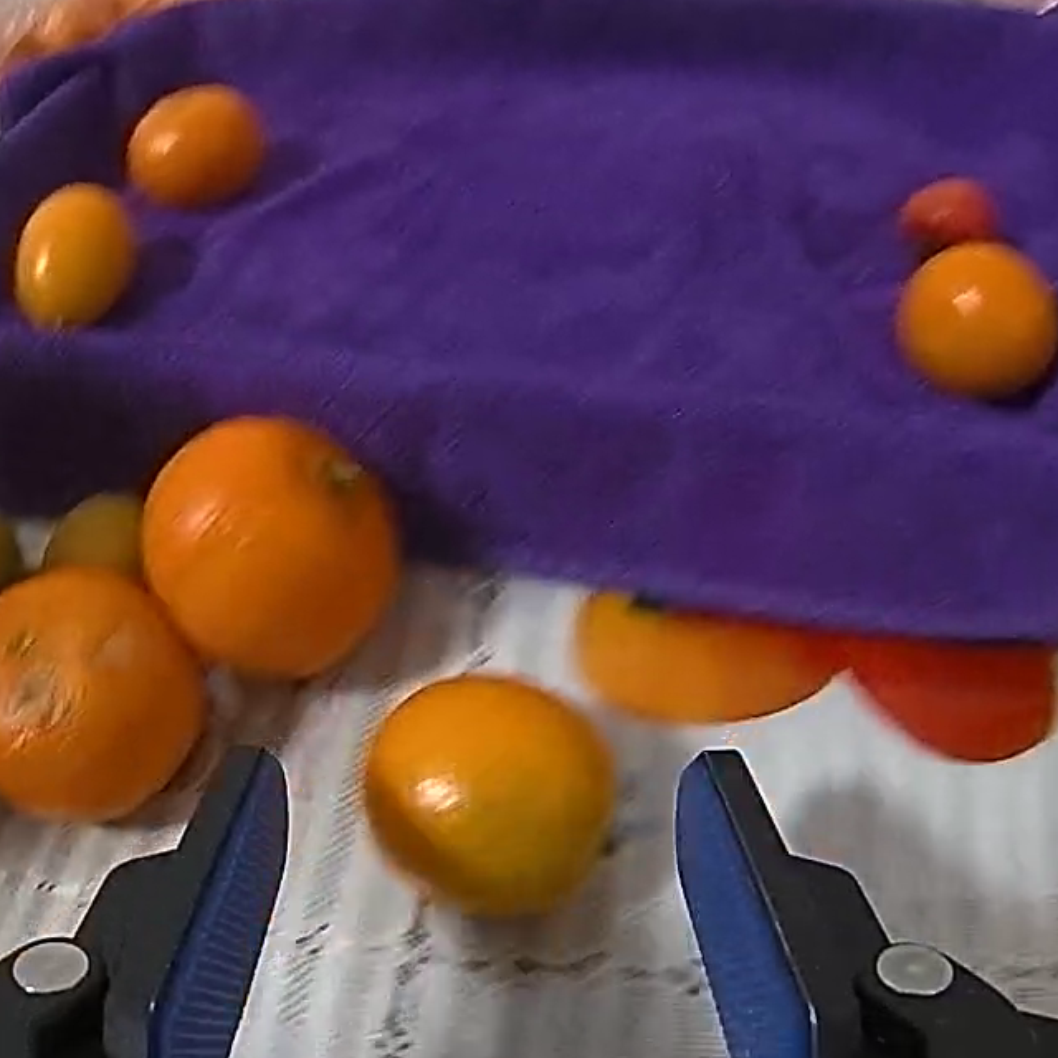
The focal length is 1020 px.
the purple towel at pixel (x=566, y=252) is the destination; in depth from the camera, the large orange at pixel (x=263, y=528) goes farther
The large orange at pixel (x=263, y=528), when compared with the purple towel at pixel (x=566, y=252) in the photo, sits on the left.
compared to the small orange at pixel (x=80, y=700), the large orange at pixel (x=263, y=528) is more to the right in this shot.
Looking at the image, the purple towel at pixel (x=566, y=252) is positioned relative to the large orange at pixel (x=263, y=528) in this vertical direction: up.
the depth move for the purple towel at pixel (x=566, y=252) to reach the small orange at pixel (x=80, y=700), relative to the camera, is closer
Along the image's vertical axis, the small orange at pixel (x=80, y=700) is displaced from the large orange at pixel (x=263, y=528) in this direction: down.
